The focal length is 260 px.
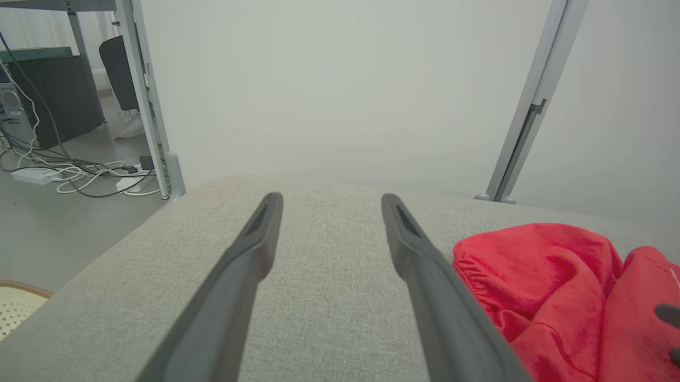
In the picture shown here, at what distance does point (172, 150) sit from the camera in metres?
0.829

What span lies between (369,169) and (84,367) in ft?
2.125

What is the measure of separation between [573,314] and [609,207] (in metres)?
0.740

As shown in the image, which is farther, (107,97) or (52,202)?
(107,97)

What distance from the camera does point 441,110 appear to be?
24.93 inches

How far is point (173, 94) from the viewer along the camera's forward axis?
0.738m

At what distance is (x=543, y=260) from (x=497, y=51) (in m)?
0.512

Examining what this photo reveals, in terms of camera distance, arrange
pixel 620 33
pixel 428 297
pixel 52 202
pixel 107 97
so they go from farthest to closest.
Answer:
pixel 107 97
pixel 52 202
pixel 620 33
pixel 428 297

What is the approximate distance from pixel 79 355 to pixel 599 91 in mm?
923

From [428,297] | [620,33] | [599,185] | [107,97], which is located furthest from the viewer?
[107,97]

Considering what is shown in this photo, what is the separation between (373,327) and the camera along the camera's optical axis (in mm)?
211

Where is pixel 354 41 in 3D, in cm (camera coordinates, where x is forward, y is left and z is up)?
(59.8, -3.3, 33.4)

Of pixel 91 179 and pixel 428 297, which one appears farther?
pixel 91 179

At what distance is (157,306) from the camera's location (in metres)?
0.221

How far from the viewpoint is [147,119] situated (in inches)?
34.47

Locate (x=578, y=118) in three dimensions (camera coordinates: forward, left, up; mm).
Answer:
(586, -554, 155)

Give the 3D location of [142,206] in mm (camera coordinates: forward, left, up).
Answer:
(993, 771, -85)

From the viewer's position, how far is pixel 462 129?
644 millimetres

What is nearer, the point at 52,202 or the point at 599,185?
the point at 599,185

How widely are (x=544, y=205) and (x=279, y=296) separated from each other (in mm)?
765

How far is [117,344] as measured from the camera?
191mm

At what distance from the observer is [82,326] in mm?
204

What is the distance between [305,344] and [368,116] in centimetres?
56.8
